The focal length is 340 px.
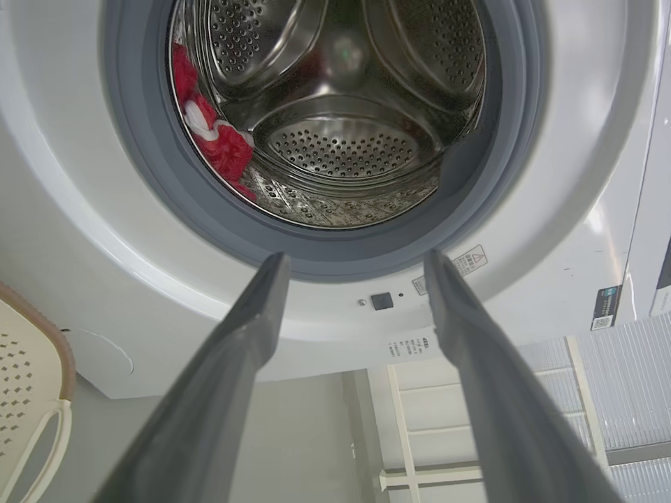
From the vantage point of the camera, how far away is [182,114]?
1.179 feet

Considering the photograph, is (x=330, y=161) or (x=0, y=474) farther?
(x=330, y=161)

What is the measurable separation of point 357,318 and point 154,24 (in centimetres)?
33.3

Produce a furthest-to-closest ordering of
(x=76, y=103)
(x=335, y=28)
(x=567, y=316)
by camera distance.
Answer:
1. (x=335, y=28)
2. (x=567, y=316)
3. (x=76, y=103)

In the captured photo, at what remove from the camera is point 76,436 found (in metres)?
0.502

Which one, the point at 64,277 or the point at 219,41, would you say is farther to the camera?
the point at 219,41

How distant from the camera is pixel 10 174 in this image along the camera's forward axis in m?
0.301

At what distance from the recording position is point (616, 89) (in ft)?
0.749

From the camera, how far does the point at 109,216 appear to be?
13.44 inches

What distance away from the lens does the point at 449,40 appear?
52.2 cm

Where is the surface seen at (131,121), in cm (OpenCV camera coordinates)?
(-16.8, -10.6, 28.6)

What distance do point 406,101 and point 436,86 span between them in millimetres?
58

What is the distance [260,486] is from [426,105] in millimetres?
960

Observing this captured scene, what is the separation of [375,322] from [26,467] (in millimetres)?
372

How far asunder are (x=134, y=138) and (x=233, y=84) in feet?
1.259

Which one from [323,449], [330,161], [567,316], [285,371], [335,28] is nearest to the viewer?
[567,316]

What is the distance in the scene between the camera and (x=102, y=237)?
34.3 centimetres

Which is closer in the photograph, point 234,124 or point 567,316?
point 567,316

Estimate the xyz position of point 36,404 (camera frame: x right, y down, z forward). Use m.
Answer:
(-0.304, 0.156, 0.360)

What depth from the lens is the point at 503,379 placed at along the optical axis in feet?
0.195

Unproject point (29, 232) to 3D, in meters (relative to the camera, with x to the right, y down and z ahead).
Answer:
(-0.295, -0.018, 0.340)

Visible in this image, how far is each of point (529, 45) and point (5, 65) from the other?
15.15 inches

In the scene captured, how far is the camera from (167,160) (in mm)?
311
